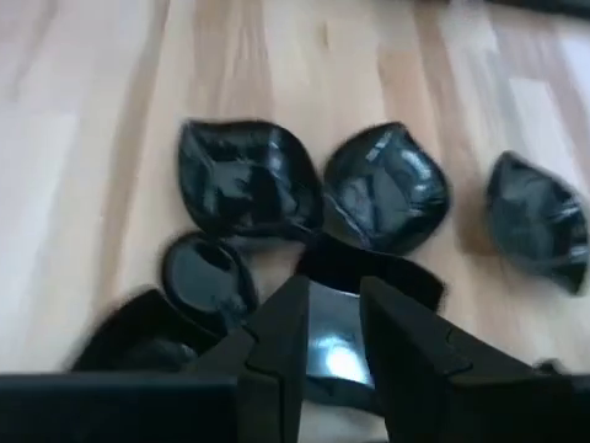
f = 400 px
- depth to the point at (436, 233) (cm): 28.4
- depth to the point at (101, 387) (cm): 3.6
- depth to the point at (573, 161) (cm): 33.2
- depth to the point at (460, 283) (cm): 27.1
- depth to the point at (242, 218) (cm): 23.9
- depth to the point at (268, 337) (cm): 7.0
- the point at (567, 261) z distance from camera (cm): 25.9
